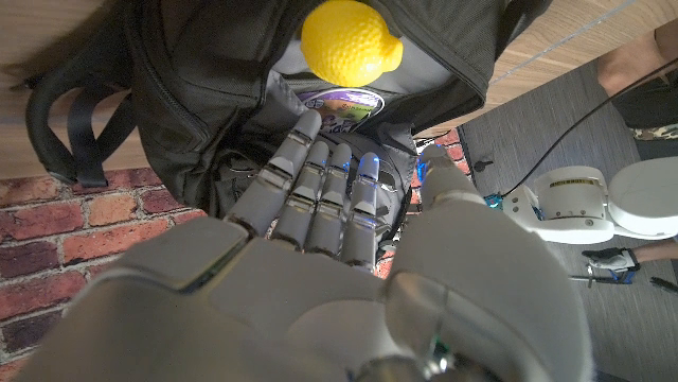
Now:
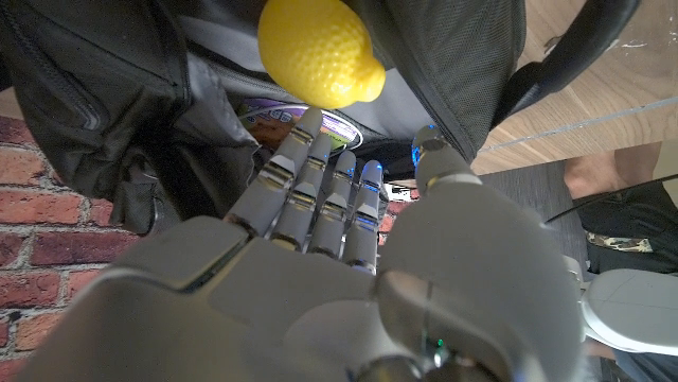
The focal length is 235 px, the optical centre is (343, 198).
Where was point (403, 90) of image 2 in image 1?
[415, 52]
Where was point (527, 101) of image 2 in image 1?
[519, 28]
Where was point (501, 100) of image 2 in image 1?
[499, 33]
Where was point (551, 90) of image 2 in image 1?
[538, 14]
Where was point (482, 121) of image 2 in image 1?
[487, 55]
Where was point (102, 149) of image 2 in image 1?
[200, 163]
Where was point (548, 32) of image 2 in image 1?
out of view
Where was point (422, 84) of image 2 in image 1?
[431, 43]
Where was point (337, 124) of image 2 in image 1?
[361, 96]
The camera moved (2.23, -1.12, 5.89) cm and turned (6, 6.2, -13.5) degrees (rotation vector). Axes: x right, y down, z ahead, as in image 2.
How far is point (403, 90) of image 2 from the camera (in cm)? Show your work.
Match in image 1: (415, 52)
Lens distortion: small, but non-square pixels can throw off triangulation
Depth ≈ 21.0 cm
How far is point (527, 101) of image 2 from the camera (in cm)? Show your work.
Match in image 1: (519, 28)
Lens distortion: small, but non-square pixels can throw off triangulation
Depth ≈ 15.6 cm
